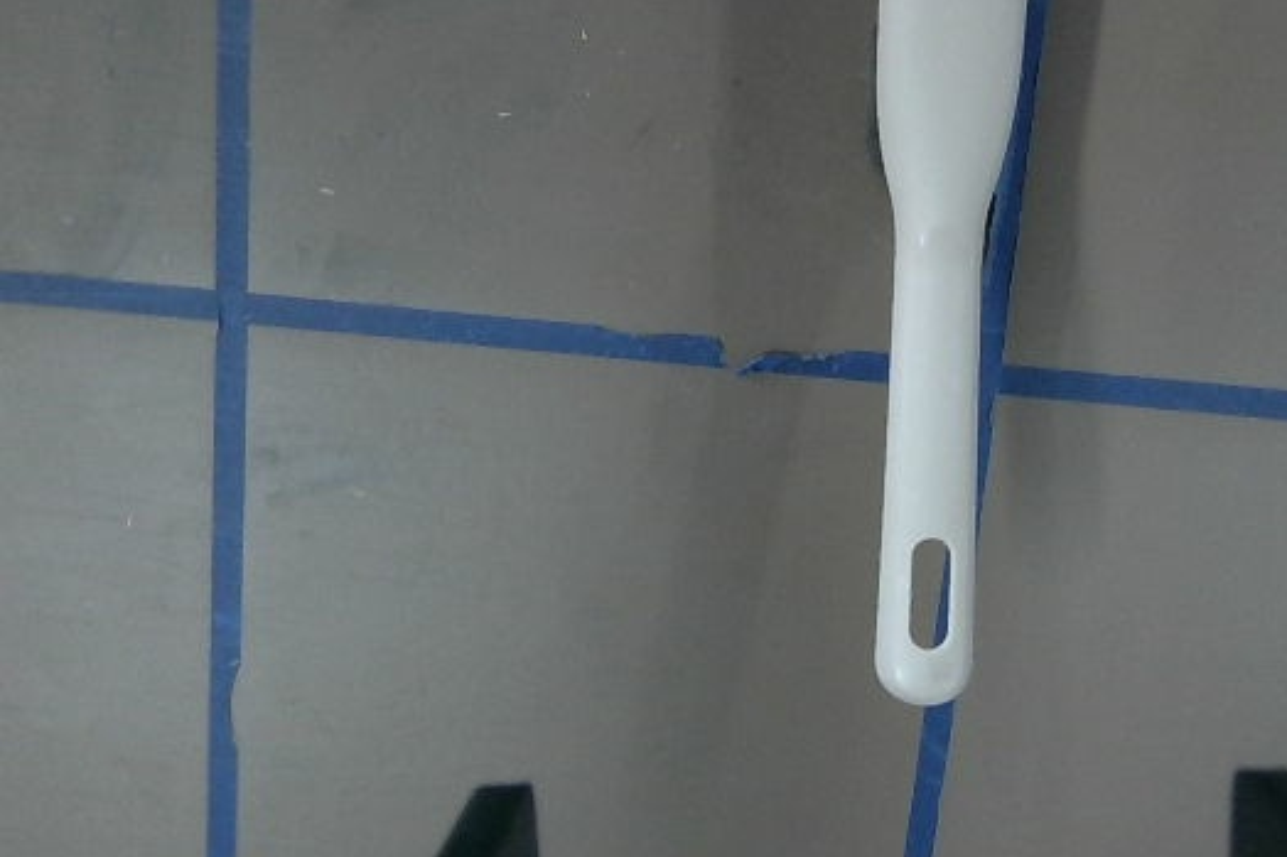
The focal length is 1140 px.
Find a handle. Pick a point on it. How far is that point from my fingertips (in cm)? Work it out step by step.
Where the fingertips would meet: pixel (876, 802), depth ≈ 16.0 cm
Handle: pixel (929, 443), depth ≈ 29.1 cm
Ahead = object depth - fingertip depth = 29.1 - 16.0 = 13.1 cm
Right of the fingertips ≈ 2.4 cm
Down from the fingertips ≈ -4.5 cm
Total distance = √(ahead² + right² + down²) = √(13.1² + 2.4² + (-4.5)²) = 14.1 cm
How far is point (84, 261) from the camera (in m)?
0.351
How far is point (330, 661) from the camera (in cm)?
37.7
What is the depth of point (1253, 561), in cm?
37.6
